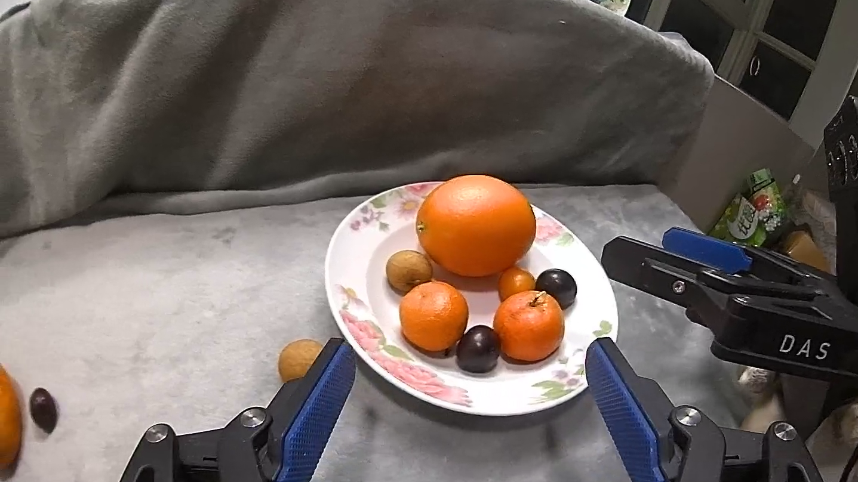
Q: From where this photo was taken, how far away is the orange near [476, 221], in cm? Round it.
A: That's 21 cm.
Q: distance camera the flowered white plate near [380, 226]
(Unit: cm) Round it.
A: The depth is 24 cm.
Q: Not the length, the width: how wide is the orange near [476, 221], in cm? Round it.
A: My estimate is 7 cm.
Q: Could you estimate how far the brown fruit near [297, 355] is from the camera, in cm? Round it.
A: Close to 16 cm.
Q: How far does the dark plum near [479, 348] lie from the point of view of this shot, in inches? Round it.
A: Somewhere near 7 in.
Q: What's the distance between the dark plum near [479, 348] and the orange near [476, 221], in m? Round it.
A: About 0.07 m, straight-line.
